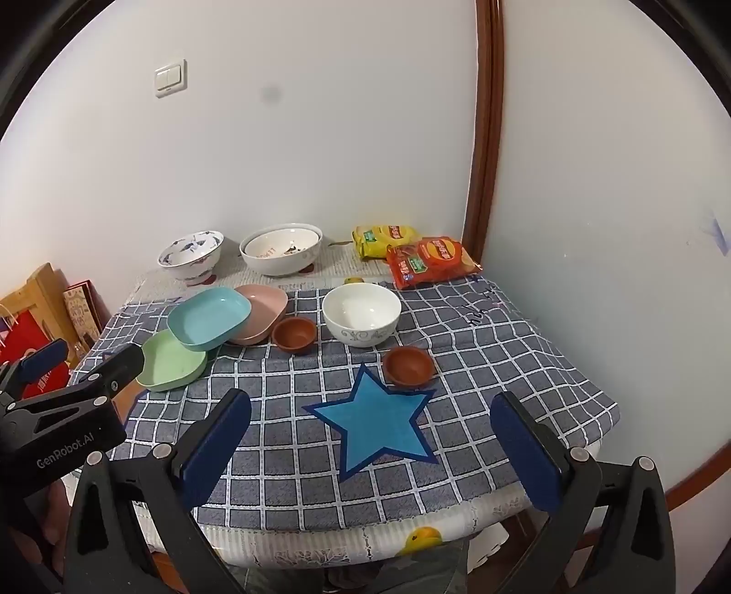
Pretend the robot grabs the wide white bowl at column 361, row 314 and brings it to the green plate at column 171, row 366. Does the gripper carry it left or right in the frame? left
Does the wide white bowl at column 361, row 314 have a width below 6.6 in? Yes
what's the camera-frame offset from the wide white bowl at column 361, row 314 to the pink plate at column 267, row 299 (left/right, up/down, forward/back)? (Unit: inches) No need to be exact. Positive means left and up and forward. [+7, +1, +1]
